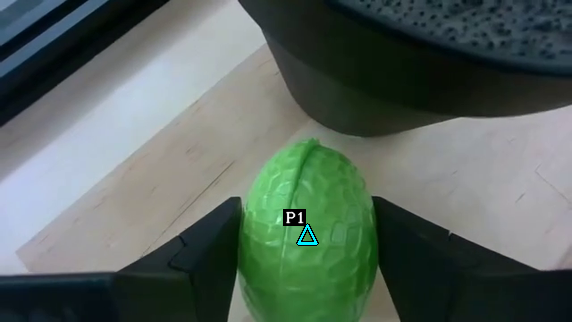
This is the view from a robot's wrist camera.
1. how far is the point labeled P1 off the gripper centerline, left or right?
left by 4 millimeters
